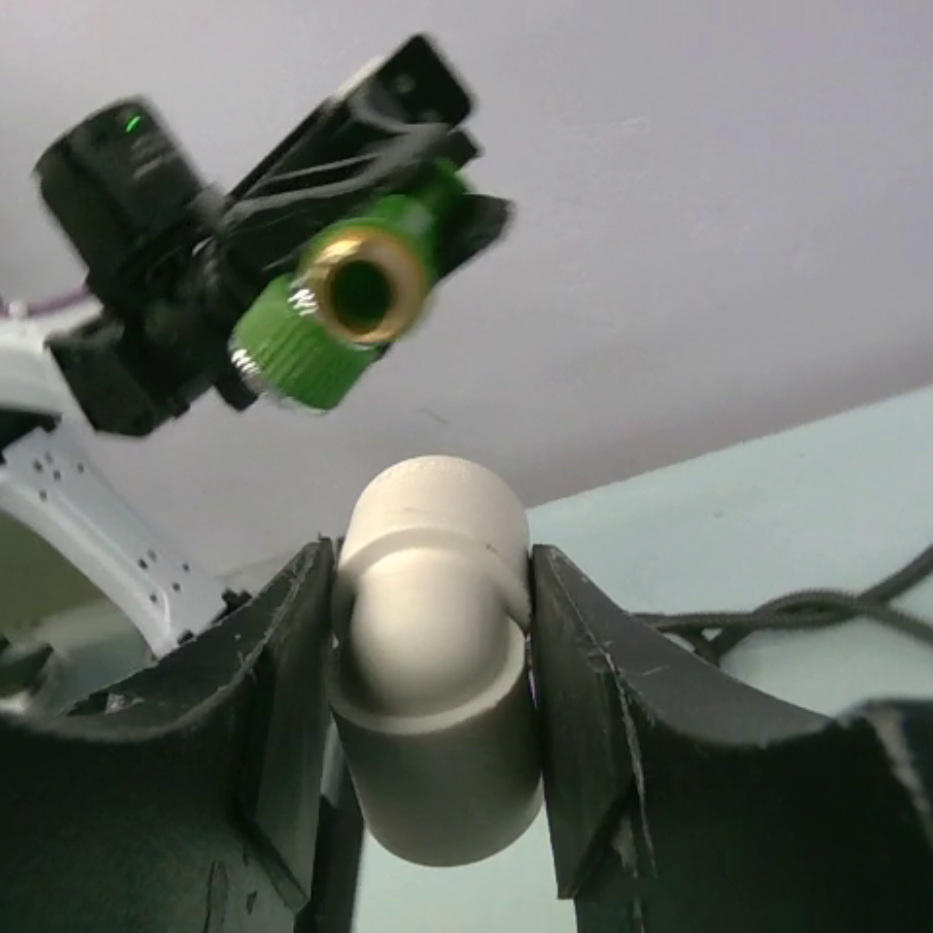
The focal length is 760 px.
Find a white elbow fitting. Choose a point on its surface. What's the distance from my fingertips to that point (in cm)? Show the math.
Where the fingertips would meet: at (433, 557), depth ≈ 14.9 cm
White elbow fitting: at (428, 689), depth ≈ 11.8 cm
Forward = object depth − fingertip depth = 11.8 − 14.9 = -3.1 cm
Right of the fingertips ≈ -0.1 cm
Down from the fingertips ≈ 1.7 cm
Total distance = √(forward² + right² + down²) = √((-3.1)² + (-0.1)² + 1.7²) = 3.5 cm
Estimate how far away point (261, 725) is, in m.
0.078
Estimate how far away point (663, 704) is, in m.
0.073
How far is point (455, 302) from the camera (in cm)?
76.3
